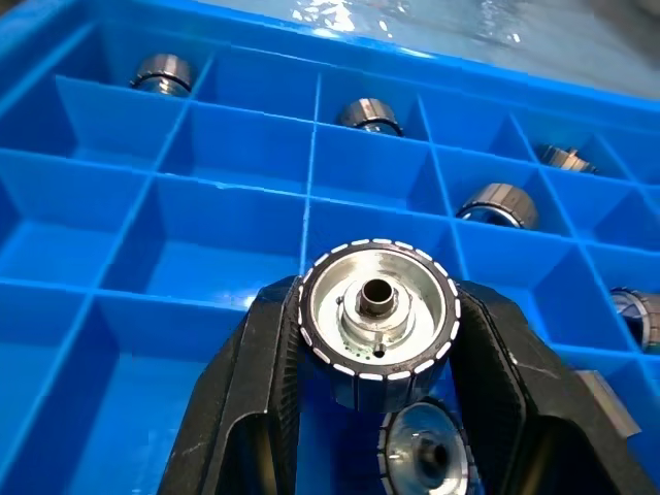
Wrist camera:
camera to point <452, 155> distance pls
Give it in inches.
The depth is 6.9 in.
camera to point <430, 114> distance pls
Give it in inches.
The depth is 8.0 in.
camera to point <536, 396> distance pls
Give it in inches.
The depth is 2.4 in.
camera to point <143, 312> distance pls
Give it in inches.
The depth is 4.2 in.
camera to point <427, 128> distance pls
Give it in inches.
The depth is 7.4 in.
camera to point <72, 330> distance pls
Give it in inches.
The depth is 3.8 in.
